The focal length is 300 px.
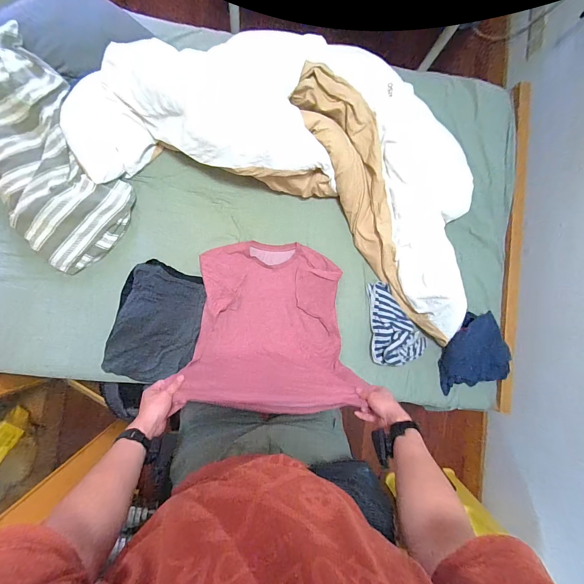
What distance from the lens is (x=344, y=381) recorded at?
32.96 inches

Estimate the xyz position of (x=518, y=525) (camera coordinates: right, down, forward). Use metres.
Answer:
(0.980, 1.011, 1.313)

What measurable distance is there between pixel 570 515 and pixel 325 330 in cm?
113.0

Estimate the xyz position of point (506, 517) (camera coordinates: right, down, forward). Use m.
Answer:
(0.984, 1.035, 1.393)

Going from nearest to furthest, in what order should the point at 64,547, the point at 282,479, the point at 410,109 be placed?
1. the point at 64,547
2. the point at 282,479
3. the point at 410,109

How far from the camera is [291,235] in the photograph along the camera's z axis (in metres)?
1.109

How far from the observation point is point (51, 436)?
1.281 m

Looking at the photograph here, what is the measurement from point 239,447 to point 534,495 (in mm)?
1362

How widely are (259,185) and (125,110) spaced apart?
45.4cm

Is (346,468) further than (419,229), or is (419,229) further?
(419,229)

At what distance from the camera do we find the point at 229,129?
865mm

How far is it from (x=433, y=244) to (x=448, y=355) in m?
0.408

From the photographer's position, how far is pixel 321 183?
1.028 m

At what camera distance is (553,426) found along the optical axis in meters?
1.308

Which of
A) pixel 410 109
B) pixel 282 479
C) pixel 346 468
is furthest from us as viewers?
pixel 410 109

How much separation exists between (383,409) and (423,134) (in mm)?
965

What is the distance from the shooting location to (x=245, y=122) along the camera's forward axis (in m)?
0.863

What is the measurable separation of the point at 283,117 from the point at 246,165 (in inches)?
6.88

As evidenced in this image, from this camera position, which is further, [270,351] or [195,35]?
[195,35]

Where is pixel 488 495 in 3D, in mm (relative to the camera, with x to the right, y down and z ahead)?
(973, 1007, 1502)

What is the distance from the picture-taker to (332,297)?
106.3cm

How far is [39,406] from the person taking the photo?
1234 mm

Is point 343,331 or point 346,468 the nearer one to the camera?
point 346,468
